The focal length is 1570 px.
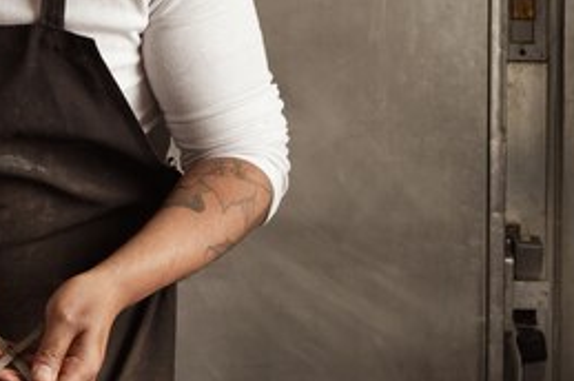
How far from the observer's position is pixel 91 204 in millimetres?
2065

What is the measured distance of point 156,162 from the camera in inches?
82.7

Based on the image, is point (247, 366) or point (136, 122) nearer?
point (136, 122)

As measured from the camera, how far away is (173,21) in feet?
6.56

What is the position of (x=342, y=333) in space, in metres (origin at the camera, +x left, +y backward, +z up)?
(-0.10, -2.83, -0.25)

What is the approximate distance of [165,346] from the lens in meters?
2.17

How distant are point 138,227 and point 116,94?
193 mm

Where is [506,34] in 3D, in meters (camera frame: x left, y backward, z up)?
(-0.39, -2.84, 0.28)

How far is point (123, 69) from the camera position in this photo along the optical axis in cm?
203

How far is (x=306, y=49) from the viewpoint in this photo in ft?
9.16

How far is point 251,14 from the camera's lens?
206 cm

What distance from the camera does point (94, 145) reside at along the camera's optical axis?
2042 mm

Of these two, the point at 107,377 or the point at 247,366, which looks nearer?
the point at 107,377

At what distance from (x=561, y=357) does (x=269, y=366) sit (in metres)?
0.62

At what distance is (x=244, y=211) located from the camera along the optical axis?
1991 mm

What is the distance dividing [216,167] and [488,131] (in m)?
0.93

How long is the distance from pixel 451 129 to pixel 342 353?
0.44 meters

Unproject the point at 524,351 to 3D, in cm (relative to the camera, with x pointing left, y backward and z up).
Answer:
(-43, -295, -29)

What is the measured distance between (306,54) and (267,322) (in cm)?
48

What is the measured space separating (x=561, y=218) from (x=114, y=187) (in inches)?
49.2

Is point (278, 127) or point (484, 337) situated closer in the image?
point (278, 127)
